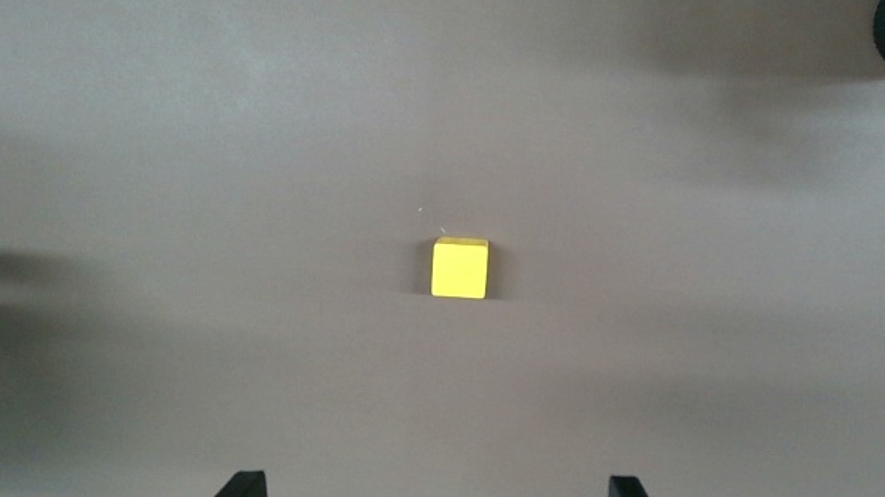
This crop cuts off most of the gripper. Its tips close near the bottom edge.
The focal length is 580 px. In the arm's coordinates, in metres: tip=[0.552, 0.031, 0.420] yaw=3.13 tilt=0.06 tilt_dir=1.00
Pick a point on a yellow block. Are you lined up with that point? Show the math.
Yellow block: at (458, 268)
Spot straight below the gripper: (479, 275)
Error right in the picture ~ -0.019 m
Error up in the picture ~ 0.006 m
Picture right, in the arm's axes = (cos(yaw), sin(yaw)) = (cos(3.13), sin(3.13)) = (-1.000, 0.012)
Picture up, in the arm's axes = (-sin(yaw), cos(yaw)) = (-0.012, -1.000)
Move = error right * picture right + error up * picture up = -0.019 * (-1.000, 0.012) + 0.006 * (-0.012, -1.000) = (0.019, -0.006) m
New position = tip + move = (0.552, 0.031) + (0.019, -0.006) = (0.571, 0.025) m
Distance to move = sqrt(0.019**2 + (-0.006)**2) = 0.01992 m
Lined up (within 0.02 m)? 0.01992 < 0.02, so yes
